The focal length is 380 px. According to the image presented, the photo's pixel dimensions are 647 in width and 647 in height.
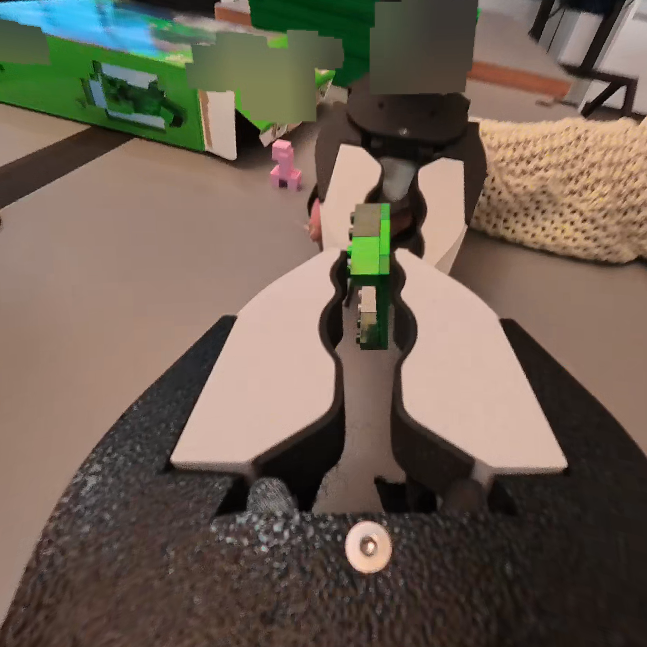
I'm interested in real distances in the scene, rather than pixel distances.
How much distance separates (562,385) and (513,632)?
0.045 metres

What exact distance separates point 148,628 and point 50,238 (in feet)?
0.959

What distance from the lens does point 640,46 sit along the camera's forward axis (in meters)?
2.732

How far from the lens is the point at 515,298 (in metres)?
0.269

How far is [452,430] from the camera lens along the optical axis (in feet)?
0.226

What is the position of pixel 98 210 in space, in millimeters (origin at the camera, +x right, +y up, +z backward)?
(-167, 88, -301)

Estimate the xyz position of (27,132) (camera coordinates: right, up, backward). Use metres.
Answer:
(-0.273, 0.182, -0.373)

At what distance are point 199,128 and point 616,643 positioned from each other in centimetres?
41.0

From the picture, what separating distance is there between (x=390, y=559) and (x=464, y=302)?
63 millimetres

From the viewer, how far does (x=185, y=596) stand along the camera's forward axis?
0.051 m

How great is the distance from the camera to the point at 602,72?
2.154m

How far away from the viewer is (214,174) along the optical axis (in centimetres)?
35.1

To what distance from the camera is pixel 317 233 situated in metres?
0.236

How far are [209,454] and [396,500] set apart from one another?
0.424 feet

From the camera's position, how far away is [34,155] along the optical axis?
34.6cm

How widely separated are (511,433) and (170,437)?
0.196 ft

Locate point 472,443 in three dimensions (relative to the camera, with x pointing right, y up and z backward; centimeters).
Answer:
(2.6, -2.0, -6.7)

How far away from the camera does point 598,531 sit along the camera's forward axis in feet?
0.179
